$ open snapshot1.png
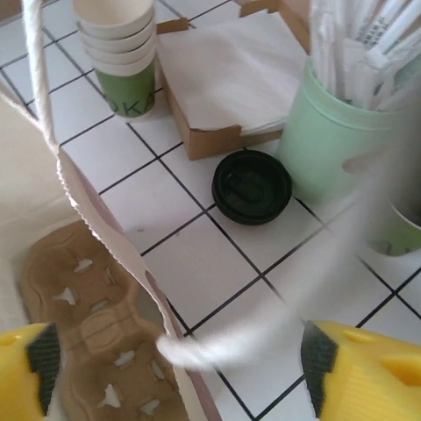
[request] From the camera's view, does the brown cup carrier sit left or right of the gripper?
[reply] left
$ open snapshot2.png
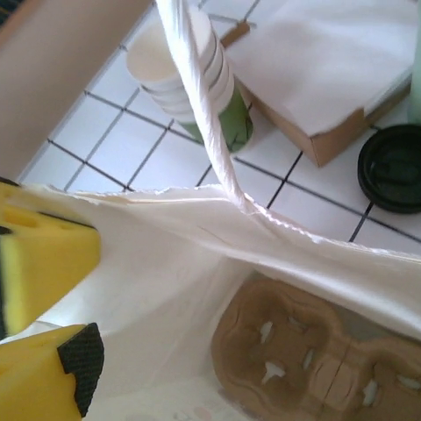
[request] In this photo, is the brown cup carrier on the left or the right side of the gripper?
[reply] right
